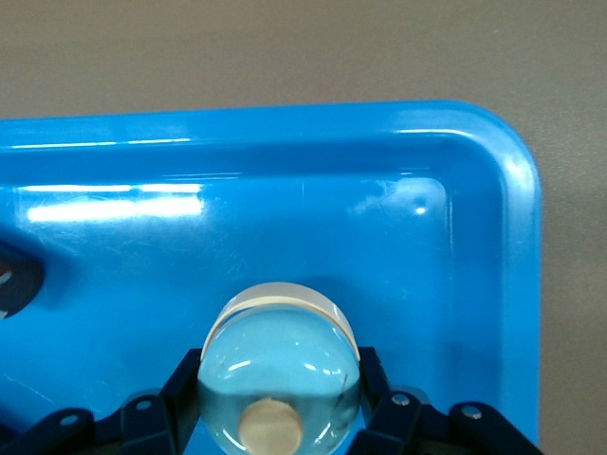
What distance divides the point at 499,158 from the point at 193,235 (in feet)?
0.442

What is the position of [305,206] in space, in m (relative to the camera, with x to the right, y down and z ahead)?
(0.000, -0.011, 0.170)

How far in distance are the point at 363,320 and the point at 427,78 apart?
114 millimetres

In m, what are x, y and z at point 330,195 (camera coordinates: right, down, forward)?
(0.011, -0.015, 0.168)

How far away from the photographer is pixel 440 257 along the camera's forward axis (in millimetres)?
164

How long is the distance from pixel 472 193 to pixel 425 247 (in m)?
0.032

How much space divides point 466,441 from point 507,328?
0.183ft

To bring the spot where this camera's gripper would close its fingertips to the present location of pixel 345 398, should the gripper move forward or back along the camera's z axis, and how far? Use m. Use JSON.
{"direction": "back", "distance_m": 0.045}

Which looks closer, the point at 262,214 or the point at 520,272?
the point at 520,272

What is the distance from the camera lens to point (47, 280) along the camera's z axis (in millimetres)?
187

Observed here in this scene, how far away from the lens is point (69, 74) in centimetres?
18.2

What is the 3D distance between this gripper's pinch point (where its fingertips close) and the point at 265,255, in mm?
49

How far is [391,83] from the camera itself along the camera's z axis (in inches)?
6.56

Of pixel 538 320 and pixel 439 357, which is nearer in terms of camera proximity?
pixel 538 320

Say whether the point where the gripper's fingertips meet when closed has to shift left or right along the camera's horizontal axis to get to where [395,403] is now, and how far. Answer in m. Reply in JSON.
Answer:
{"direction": "right", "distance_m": 0.038}

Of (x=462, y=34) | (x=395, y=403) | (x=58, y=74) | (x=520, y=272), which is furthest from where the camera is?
(x=58, y=74)

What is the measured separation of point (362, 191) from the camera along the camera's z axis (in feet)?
0.546

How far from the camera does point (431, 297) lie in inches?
6.50

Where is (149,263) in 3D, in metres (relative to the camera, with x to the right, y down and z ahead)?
(-0.077, 0.017, 0.180)

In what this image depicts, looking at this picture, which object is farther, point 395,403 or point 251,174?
point 251,174

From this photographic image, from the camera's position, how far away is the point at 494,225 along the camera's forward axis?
0.138 m

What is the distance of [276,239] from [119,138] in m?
0.077

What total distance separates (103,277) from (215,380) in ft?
0.328

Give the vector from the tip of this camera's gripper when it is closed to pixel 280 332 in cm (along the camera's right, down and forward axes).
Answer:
(0.2, -2.6, -4.3)

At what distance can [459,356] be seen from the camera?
160mm

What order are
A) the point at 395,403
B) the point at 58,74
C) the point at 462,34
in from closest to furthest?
the point at 395,403 → the point at 462,34 → the point at 58,74

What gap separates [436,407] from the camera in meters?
0.167
